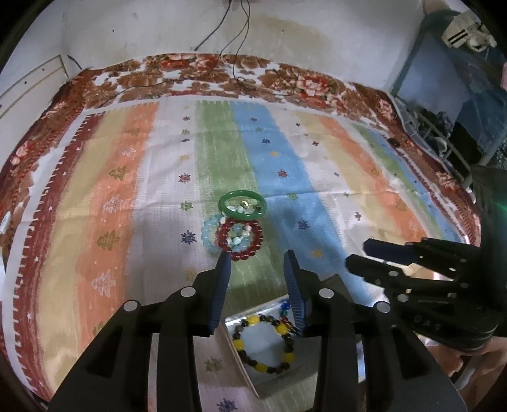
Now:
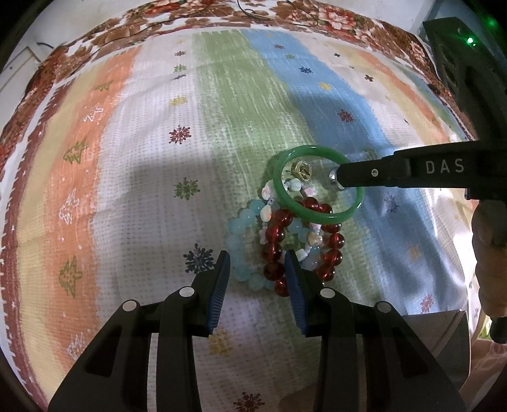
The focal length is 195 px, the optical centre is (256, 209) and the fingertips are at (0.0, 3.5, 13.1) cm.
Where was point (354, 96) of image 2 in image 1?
[294, 159]
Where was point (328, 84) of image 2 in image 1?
[277, 152]
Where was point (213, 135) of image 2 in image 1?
[202, 181]
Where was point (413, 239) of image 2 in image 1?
[318, 246]
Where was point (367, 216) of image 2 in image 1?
[282, 230]
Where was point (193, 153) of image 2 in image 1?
[191, 189]
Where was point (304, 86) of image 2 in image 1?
[260, 154]
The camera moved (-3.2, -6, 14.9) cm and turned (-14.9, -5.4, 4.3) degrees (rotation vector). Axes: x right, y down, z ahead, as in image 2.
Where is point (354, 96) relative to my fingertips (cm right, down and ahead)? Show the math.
In image 1: (294, 159)
Lens distortion: too large to triangulate
Depth by eye ≈ 22.9 cm
Right of the camera ≈ 14.6 cm
Down from the camera ≈ -16.9 cm
From the fingertips = (right, down, depth) - fingertips = (14.6, -16.9, 22.9) - (0.0, 3.5, 13.1) = (14.6, -20.4, 9.8) cm
Would the fingertips close on that exact spot? no
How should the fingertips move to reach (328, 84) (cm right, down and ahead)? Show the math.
In image 1: (277, 152)
Lens distortion: too large to triangulate
Depth by eye ≈ 23.1 cm
Right of the camera ≈ 10.5 cm
Down from the camera ≈ -18.4 cm
From the fingertips = (right, down, depth) - fingertips = (10.5, -18.4, 23.1) - (0.0, 3.5, 13.1) = (10.5, -21.9, 10.0) cm
Would the fingertips close on that exact spot? no
